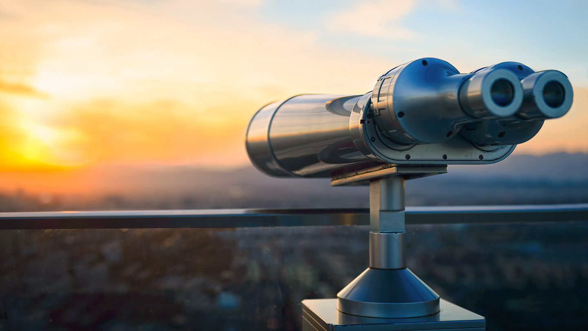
Input: What's the depth of the eyepiece at 491,94 in this frame? Give it in centimeters.
Output: 78.7 centimeters
Input: Say the depth of point 222,217. Give it in centimeters.
Output: 139.4 centimeters
Input: How far away does the vertical metal post sit from the point where this was shot? Give it in centimeters.
Output: 105.2 centimeters
Input: Find the depth of point 65,231. Give it in centimeters.
Output: 139.1 centimeters
Input: How far back is point 114,236 relative to the right eyepiece at 546,95, as seen by the camera? Give it in centimeters.
Output: 61.7 centimeters
